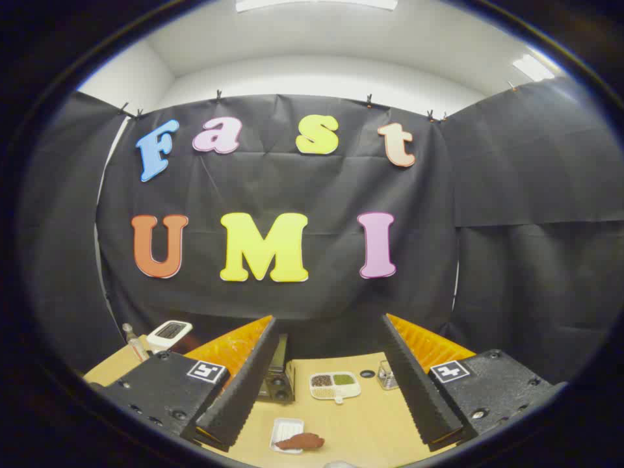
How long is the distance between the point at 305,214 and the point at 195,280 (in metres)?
0.56

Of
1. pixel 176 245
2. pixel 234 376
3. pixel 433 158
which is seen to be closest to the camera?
pixel 234 376

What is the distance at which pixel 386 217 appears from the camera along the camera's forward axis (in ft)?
2.67

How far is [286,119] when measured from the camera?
0.84 metres

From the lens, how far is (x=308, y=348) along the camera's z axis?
2.491ft

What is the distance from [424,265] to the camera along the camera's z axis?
0.81m

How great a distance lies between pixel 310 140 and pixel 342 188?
0.982 ft

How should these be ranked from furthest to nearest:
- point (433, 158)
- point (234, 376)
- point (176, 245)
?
1. point (433, 158)
2. point (176, 245)
3. point (234, 376)

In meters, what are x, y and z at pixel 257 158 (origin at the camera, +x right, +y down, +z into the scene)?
(-0.243, -0.371, 0.831)

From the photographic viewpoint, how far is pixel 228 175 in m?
0.82

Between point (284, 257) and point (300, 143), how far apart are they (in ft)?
1.86

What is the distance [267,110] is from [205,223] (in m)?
0.68

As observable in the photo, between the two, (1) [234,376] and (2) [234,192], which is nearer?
(1) [234,376]

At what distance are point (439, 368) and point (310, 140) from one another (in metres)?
0.96

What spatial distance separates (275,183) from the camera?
0.84 metres

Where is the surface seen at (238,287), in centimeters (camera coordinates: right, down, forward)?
(-30.1, 24.4, 78.2)

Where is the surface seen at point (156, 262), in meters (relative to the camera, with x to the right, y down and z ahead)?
(-0.703, 0.142, 0.734)

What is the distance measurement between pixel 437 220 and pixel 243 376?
38.45 inches

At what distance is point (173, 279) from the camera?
738 mm

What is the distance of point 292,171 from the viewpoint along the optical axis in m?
0.84

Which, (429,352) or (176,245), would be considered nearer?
(429,352)

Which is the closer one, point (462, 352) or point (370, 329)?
point (462, 352)

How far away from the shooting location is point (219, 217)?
812 mm
